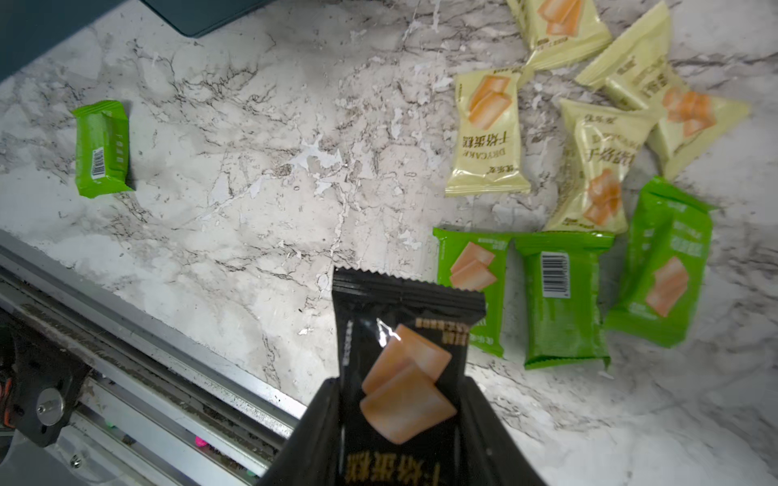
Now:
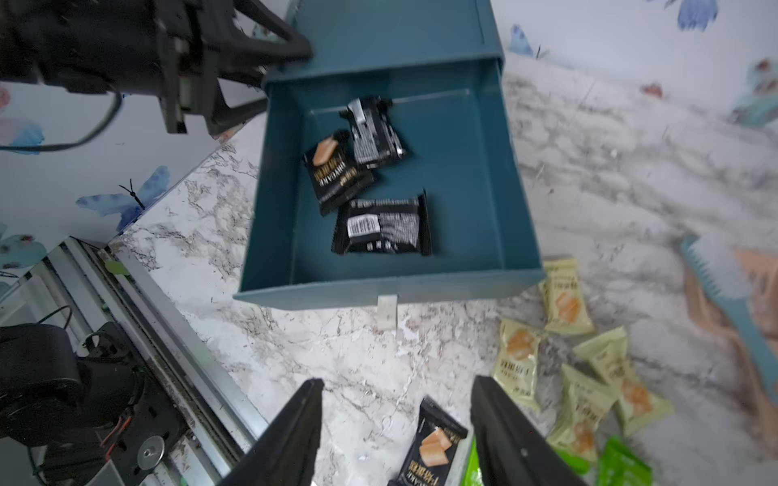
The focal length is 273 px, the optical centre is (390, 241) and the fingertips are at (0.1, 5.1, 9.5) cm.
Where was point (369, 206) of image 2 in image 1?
out of view
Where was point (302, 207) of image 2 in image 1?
out of view
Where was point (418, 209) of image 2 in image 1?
out of view
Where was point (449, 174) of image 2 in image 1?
out of view
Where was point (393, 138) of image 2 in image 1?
out of view
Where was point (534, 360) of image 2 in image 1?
[513, 116]
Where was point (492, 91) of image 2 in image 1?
out of view
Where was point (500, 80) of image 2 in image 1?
out of view
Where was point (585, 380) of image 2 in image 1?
[601, 109]
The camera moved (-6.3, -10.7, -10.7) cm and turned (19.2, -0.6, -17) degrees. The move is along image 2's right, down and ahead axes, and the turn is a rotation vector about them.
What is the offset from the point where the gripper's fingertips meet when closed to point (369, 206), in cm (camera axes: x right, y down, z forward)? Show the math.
Match in image 1: out of view, so can't triangulate
Estimated depth ≈ 22.2 cm
Right of the camera ≈ -1.8 cm
Down from the camera ≈ -2.6 cm
From the fingertips = (right, down, depth) - fingertips = (-1.8, -2.6, 22.2) - (0.1, 5.1, 9.5) = (-1.9, -7.7, 12.7) cm
Between the fingers? no
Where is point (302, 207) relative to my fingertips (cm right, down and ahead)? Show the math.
Match in image 1: out of view, so can't triangulate
Estimated depth ≈ 24.8 cm
Right of the camera ≈ -8.0 cm
Down from the camera ≈ -2.9 cm
From the fingertips = (right, down, depth) - fingertips = (-8.0, -2.9, 24.8) - (0.1, 5.1, 9.5) = (-8.1, -8.0, 15.3) cm
Between the fingers? no
